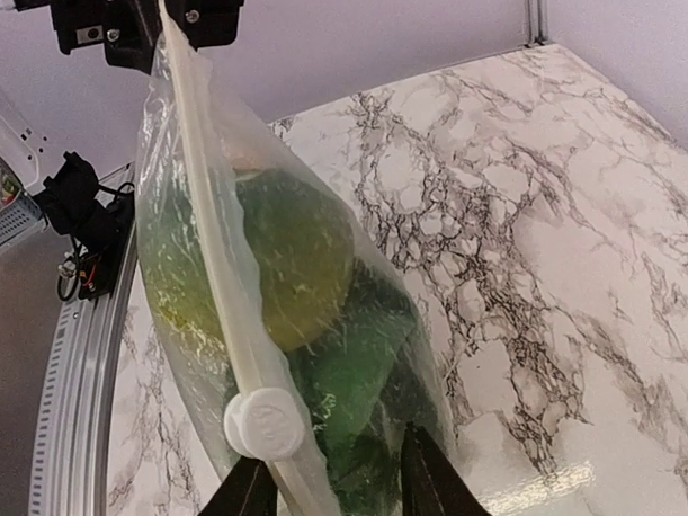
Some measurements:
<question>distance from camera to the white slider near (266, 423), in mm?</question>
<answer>~74 millimeters</answer>
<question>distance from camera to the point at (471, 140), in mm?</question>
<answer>~422 millimeters</answer>
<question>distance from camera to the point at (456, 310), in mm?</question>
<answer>~307 millimeters</answer>
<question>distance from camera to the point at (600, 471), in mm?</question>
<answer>~200 millimeters</answer>
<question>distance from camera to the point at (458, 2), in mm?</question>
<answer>~518 millimeters</answer>
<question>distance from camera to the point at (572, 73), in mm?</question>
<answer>~452 millimeters</answer>
